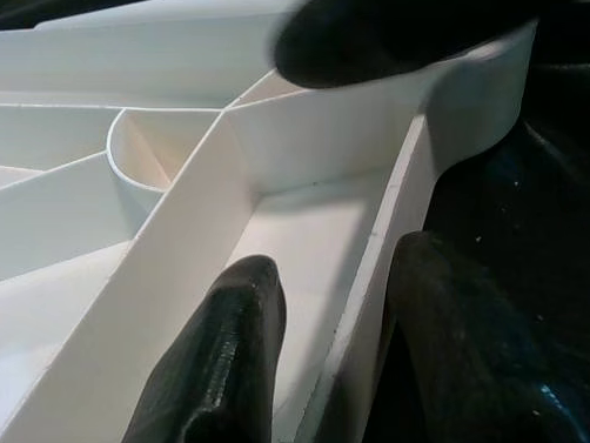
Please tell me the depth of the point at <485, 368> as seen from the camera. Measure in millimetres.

Depth: 61 millimetres.

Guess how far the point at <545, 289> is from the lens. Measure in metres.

I'd say 0.110 metres.

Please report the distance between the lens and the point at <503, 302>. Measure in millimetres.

Roughly 69 millimetres.

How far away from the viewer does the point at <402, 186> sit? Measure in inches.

4.1 inches or so.

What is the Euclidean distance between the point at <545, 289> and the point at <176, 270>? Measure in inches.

3.6 inches

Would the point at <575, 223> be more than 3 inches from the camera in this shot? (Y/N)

Y

